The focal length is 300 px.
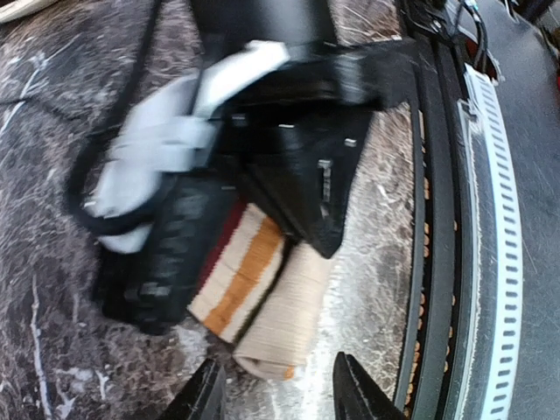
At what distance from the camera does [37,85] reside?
0.188 metres

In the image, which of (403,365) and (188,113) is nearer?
(188,113)

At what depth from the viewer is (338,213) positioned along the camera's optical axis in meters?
0.148

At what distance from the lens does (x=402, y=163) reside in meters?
0.211

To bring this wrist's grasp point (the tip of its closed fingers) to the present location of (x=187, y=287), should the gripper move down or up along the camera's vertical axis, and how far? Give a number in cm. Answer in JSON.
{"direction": "up", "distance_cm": 3.0}

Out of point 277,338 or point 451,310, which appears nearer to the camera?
point 277,338

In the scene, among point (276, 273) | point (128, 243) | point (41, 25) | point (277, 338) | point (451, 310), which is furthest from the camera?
point (41, 25)

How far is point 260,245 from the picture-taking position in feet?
0.539

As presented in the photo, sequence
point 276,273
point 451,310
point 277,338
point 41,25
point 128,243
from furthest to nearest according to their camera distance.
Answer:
point 41,25, point 451,310, point 276,273, point 277,338, point 128,243

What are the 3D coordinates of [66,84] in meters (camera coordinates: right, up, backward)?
(-0.169, 0.104, -0.191)

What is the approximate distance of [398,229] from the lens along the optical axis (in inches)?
7.62

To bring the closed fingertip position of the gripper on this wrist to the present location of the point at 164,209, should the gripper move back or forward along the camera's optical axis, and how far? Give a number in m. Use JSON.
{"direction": "back", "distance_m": 0.018}

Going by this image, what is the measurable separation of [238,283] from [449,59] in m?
0.321

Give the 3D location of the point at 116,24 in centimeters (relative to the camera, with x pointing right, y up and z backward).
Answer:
(-14.6, 17.5, -21.8)

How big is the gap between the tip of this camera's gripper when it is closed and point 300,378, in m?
0.081

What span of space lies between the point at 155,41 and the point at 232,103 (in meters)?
0.179

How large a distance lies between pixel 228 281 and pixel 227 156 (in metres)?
0.074

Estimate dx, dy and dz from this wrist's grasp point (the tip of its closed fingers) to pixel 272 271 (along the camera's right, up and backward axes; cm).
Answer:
(-0.2, 1.9, -6.8)

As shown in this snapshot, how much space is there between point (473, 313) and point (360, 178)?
135mm

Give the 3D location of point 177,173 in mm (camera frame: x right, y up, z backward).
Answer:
(-24, 9, -73)

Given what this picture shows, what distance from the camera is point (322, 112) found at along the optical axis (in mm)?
100

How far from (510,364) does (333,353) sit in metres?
0.164

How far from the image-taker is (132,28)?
21.7 centimetres

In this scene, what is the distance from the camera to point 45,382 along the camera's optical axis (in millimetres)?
129

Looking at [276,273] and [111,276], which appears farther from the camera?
[276,273]

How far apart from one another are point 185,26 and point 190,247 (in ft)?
0.761

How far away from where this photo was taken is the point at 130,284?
0.227ft
